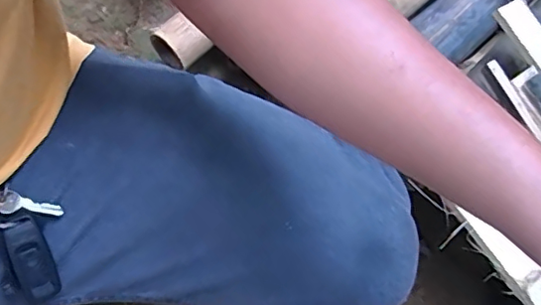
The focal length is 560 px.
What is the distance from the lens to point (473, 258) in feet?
2.42

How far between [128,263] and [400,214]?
0.775ft

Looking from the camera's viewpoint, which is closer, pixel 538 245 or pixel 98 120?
pixel 538 245

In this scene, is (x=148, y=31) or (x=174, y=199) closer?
(x=174, y=199)

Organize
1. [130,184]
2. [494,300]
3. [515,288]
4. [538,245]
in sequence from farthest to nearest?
[494,300] > [515,288] > [130,184] > [538,245]

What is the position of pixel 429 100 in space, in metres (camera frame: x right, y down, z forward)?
(0.079, -0.026, 0.282)

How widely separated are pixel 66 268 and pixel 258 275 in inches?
6.10

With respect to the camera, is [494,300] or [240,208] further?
[494,300]

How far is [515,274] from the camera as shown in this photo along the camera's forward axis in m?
0.60

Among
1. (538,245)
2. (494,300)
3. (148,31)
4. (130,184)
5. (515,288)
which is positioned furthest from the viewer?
(148,31)

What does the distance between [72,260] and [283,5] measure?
0.879 feet

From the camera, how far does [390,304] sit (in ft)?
1.56

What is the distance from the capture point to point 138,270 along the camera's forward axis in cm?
45.3

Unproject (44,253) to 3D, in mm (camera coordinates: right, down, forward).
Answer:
(-172, 77, 415)

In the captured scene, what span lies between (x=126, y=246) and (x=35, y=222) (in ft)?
0.24

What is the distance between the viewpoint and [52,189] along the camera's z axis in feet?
1.41

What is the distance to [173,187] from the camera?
0.44 m

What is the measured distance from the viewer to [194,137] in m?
0.45

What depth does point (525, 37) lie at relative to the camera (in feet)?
2.27

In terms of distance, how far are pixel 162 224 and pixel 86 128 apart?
3.88 inches

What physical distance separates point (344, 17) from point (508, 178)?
120 mm

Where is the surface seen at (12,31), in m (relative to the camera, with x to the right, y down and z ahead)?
(-0.152, -0.071, 0.320)

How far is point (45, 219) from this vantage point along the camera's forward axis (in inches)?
16.78
